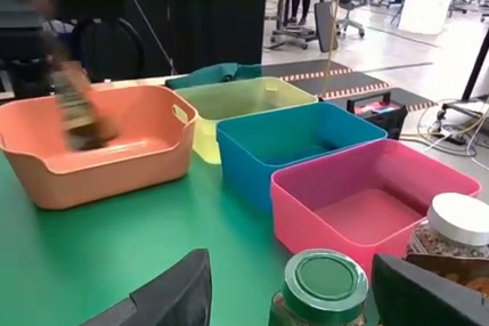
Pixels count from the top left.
Which direction, right or left as seen by the camera, moves the white-lidded jar at <457, 227> horizontally farther from the dark green jar at <318, 320>? Answer: Right
Copying the photo's arrangement of the white-lidded jar at <457, 227> and the dark green jar at <318, 320> onto a shelf, which side would the white-lidded jar at <457, 227> occupy, left or right? Answer: Right
Which side of the photo, top or bottom, should a crop start from so that the white-lidded jar at <457, 227> disappears before the dark green jar at <318, 320>? Answer: Top
